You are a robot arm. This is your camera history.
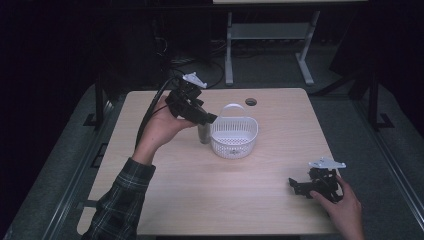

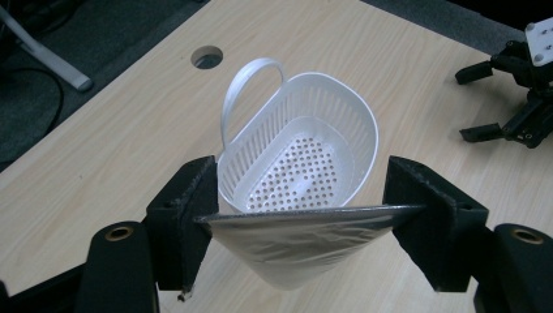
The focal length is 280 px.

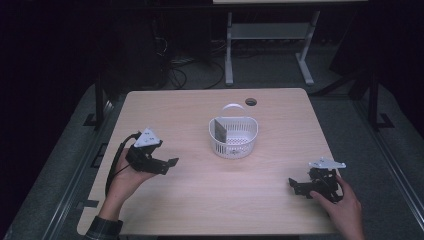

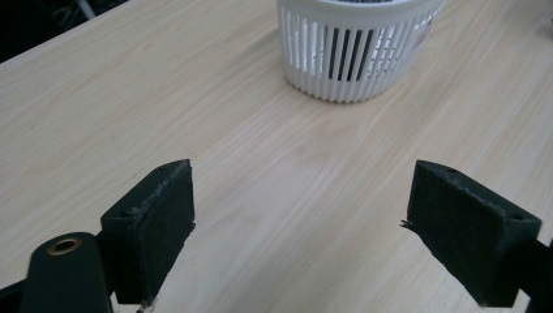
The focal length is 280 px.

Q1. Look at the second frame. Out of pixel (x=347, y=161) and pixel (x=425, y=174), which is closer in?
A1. pixel (x=425, y=174)

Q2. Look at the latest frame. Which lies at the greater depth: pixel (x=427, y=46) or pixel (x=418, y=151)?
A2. pixel (x=427, y=46)

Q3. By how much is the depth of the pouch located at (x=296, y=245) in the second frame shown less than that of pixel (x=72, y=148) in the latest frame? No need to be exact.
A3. 0.18 metres

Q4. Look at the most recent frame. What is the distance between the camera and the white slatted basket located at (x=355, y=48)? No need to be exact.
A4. 0.22 metres

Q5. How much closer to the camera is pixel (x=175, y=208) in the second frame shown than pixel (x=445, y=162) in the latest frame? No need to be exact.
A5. 0.16 metres

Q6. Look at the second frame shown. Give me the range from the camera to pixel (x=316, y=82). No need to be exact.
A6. 0.29 metres

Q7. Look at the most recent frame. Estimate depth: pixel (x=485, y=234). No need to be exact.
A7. 0.07 metres

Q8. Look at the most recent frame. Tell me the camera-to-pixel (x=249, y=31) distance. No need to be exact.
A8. 0.34 metres

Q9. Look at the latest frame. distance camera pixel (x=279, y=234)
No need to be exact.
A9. 0.21 metres

